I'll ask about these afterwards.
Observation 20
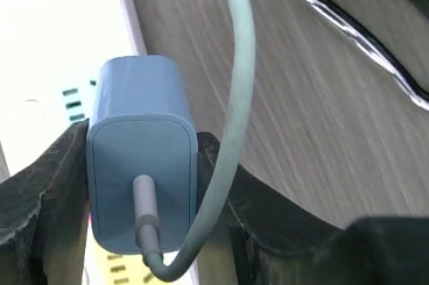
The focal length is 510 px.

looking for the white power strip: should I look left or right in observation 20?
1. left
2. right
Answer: 1
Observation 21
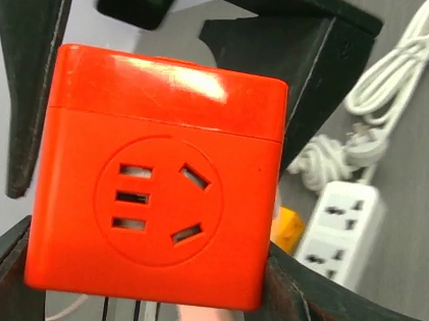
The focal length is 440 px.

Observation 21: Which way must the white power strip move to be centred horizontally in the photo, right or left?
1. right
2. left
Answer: 2
